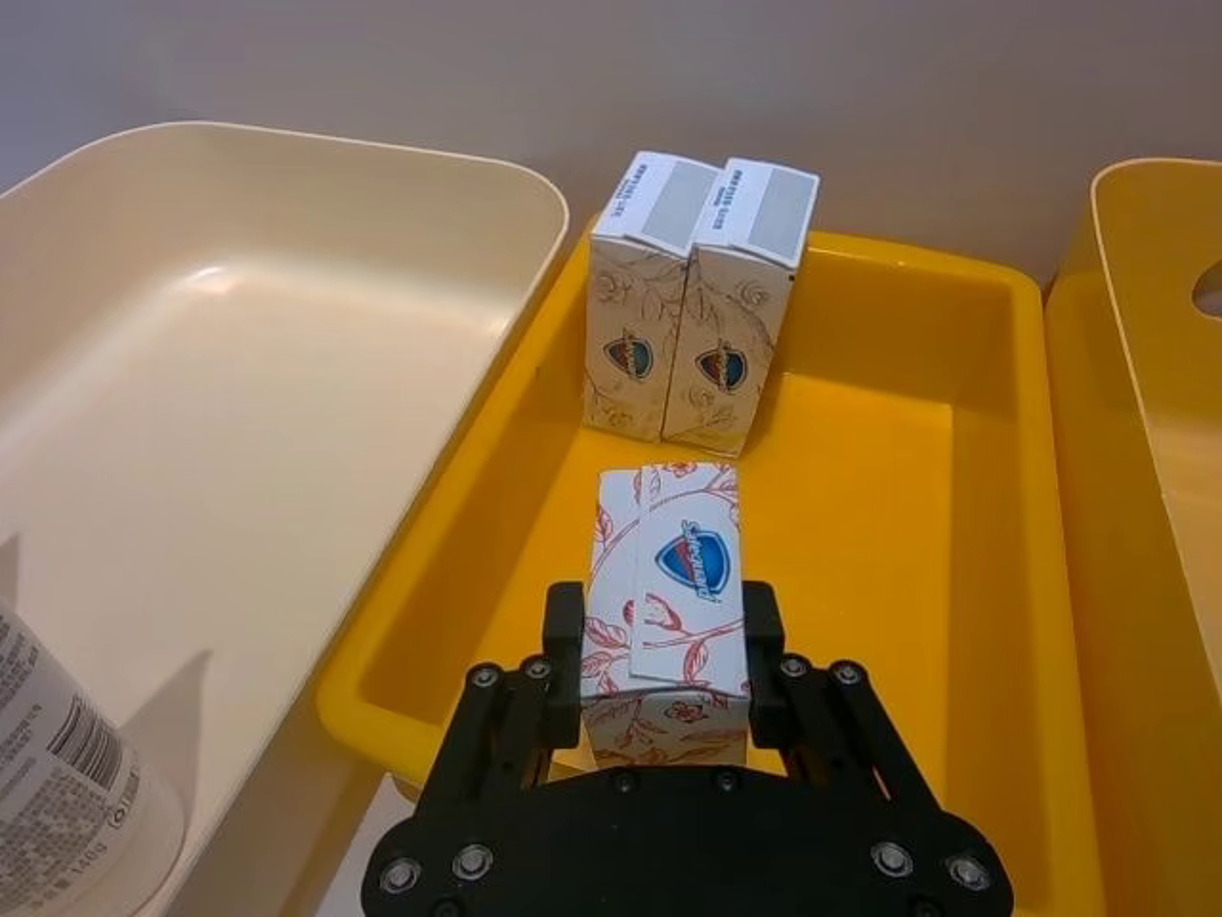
The actual length of the carton at [760, 205] is close to 11.1 centimeters.
The camera is separated from the carton at [760, 205] by 25.9 centimeters.
The carton at [760, 205] is roughly 3.4 centimeters across.
